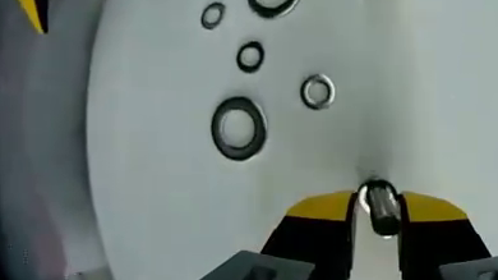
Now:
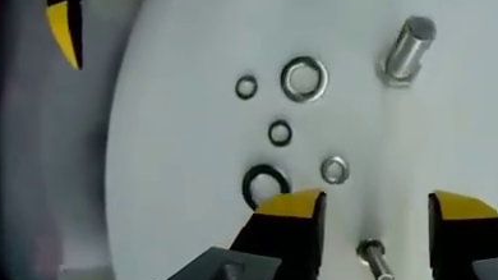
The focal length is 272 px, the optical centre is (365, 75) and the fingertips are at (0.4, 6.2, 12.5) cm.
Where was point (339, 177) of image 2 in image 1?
[323, 99]
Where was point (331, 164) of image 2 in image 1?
[313, 84]
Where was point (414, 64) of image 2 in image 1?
out of view
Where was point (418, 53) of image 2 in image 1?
out of view
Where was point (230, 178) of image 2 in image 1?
[199, 121]
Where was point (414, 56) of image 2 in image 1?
out of view
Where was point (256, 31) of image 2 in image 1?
out of view
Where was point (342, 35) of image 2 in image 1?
out of view
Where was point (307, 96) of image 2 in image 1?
[279, 10]
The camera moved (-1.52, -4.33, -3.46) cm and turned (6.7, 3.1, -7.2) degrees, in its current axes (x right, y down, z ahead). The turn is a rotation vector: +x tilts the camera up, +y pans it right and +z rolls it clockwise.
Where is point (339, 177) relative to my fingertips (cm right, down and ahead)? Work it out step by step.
Match in image 1: (323, 99)
Lens distortion: too large to triangulate
Depth by eye ≈ 17.7 cm
Right of the camera ≈ -1.8 cm
Down from the camera ≈ 7.0 cm
Offset = (right, down, depth) - fingertips = (-1.8, 7.0, 17.7) - (0.4, 6.2, 12.5) = (-2.2, 0.8, 5.2) cm
Is that point where the fingertips would close? no
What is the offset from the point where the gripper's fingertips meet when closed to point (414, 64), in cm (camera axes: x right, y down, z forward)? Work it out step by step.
Match in image 1: out of view, so can't triangulate
Depth by eye ≈ 17.6 cm
Right of the camera = (x - centre x) · depth / focal length = (414 - 365) · 17.6 / 272 = 3.2 cm
Down from the camera = (y - centre y) · depth / focal length = (64 - 75) · 17.6 / 272 = -0.7 cm
Offset = (right, down, depth) - fingertips = (3.2, -0.7, 17.6) - (0.4, 6.2, 12.5) = (2.8, -6.9, 5.1) cm
Is that point where the fingertips would close? no
